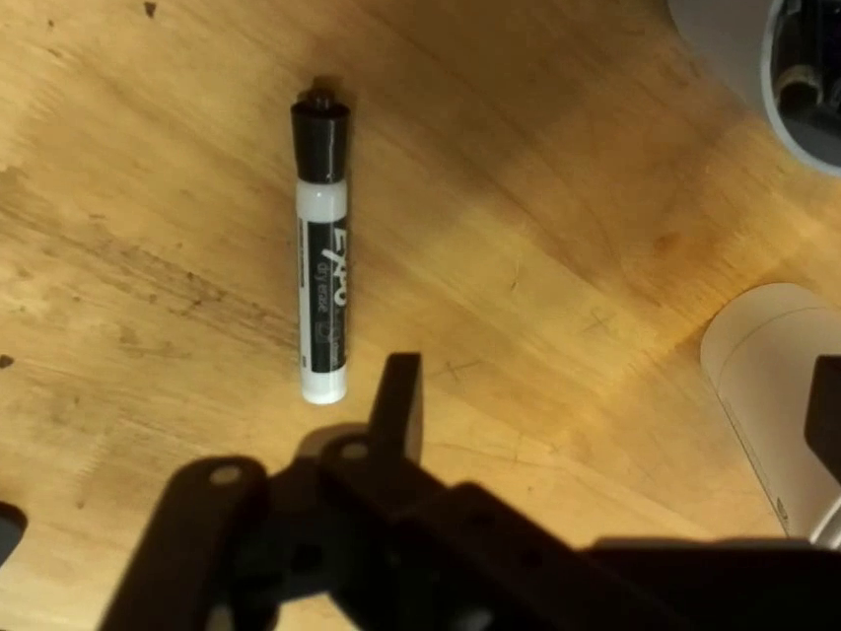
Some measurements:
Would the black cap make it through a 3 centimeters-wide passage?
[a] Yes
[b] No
[a] Yes
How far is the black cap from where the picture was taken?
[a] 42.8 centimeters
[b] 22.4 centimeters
[b] 22.4 centimeters
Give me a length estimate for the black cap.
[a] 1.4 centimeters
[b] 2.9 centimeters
[b] 2.9 centimeters
